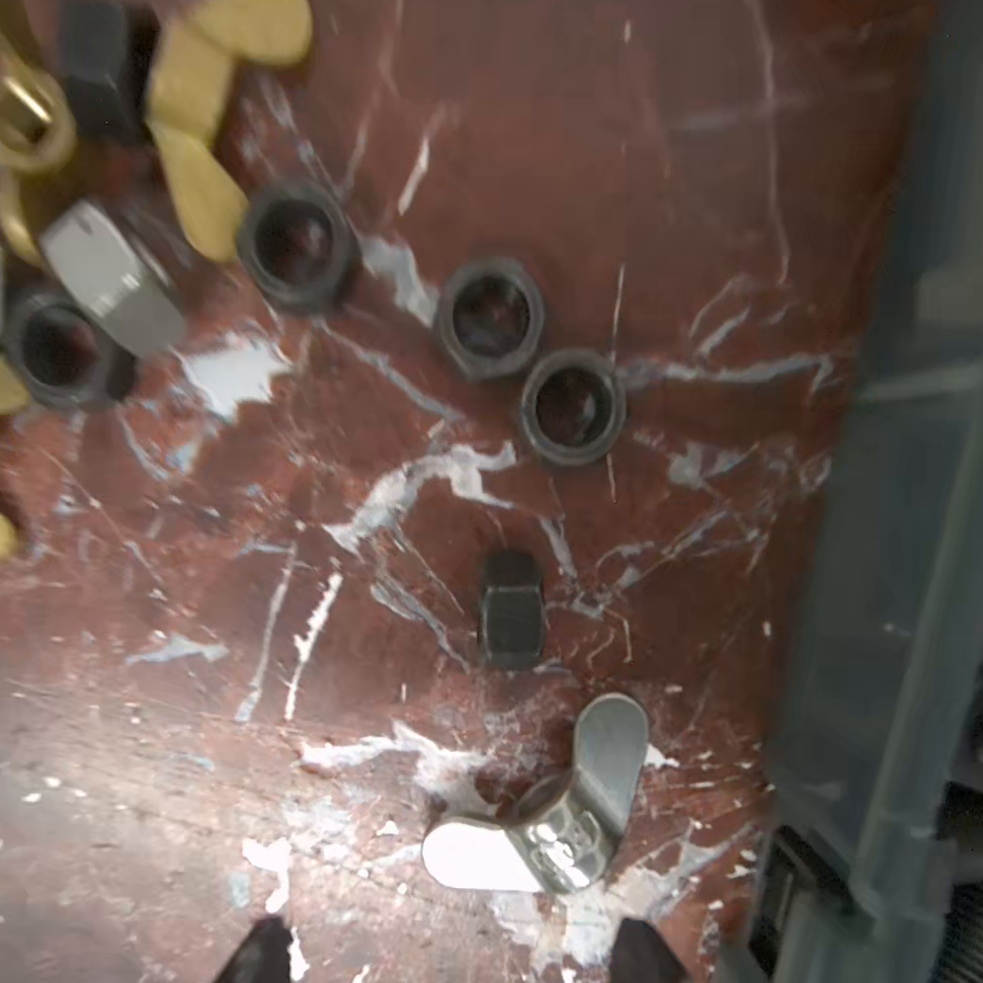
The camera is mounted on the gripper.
Sweeping your eyes across this photo in one direction, from which side, right or left, should you start so that the grey hex nut at 109,274 is seen before the dark nut at 491,310?
left
If this photo were mirrored horizontally, would the grey hex nut at 109,274 appear to the left or right of the dark nut at 491,310?
right
